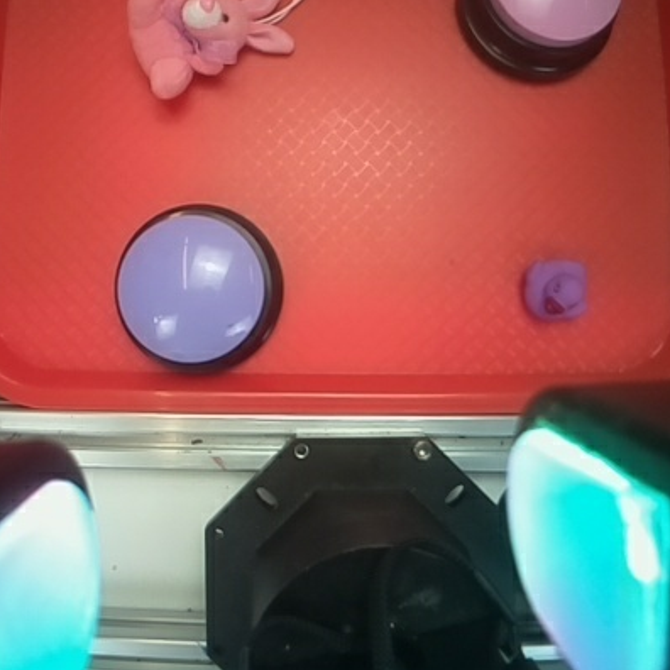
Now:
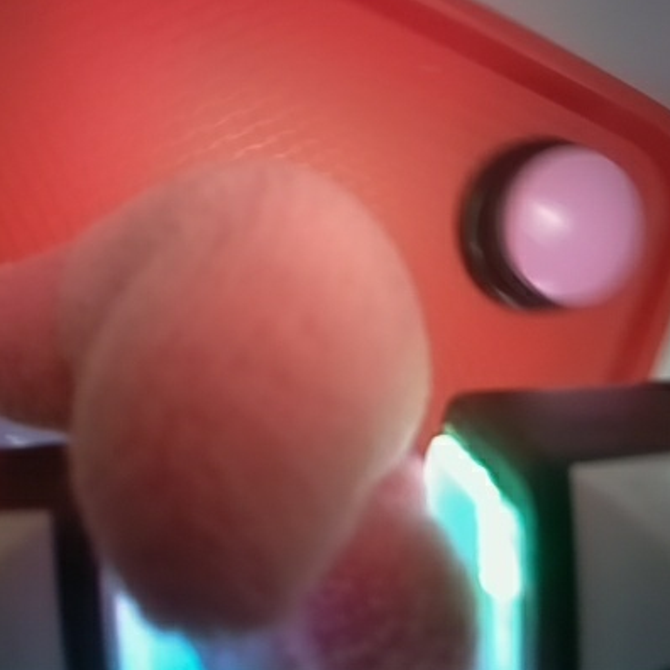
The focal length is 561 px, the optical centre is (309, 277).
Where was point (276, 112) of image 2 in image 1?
[280, 6]
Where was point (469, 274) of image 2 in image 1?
[497, 72]
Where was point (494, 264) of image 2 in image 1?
[507, 42]
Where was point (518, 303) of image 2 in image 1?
[546, 69]
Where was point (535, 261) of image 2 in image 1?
[537, 17]
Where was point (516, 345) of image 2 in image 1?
[568, 114]
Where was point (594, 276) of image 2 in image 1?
[596, 9]
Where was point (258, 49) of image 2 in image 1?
out of view
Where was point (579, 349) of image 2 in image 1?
[629, 98]
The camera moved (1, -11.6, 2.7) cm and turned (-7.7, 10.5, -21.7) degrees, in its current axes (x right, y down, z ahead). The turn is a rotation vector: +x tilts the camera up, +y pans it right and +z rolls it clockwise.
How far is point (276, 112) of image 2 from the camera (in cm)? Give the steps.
In image 1: (280, 6)
Lens distortion: small
With the camera's turn undone = (280, 6) rotated by (7.7, -10.5, 21.7) degrees = (299, -106)
Parallax in y = -106 - 112 = -218 px
Pixels from centre = -106 - 277 = -383 px
Depth = (focal length * move down - pixels from centre * move ahead) / parallax = (561 * (-11.6) - (-383) * 2.7) / (-218) = (-6507.6 - (-1034.1)) / (-218) = -5473.5 / (-218) = 25.1 cm
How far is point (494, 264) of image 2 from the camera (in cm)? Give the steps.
In image 1: (507, 42)
Lens distortion: small
With the camera's turn undone = (507, 42) rotated by (7.7, -10.5, 21.7) degrees = (492, 40)
Parallax in y = 40 - 264 = -224 px
Pixels from centre = 40 - 277 = -237 px
Depth = (focal length * move down - pixels from centre * move ahead) / parallax = (561 * (-11.6) - (-237) * 2.7) / (-224) = (-6507.6 - (-639.9)) / (-224) = -5867.7 / (-224) = 26.2 cm
